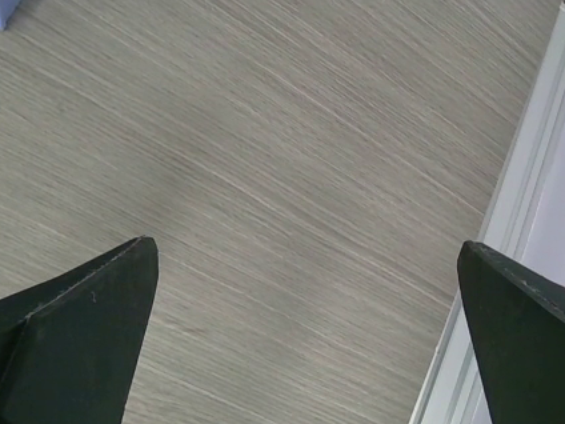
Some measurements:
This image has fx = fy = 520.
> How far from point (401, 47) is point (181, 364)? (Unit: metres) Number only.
0.309
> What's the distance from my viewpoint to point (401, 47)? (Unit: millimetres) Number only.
440
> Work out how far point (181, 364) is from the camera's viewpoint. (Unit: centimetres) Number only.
35.3
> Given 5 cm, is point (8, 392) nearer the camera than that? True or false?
false
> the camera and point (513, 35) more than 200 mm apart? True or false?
true
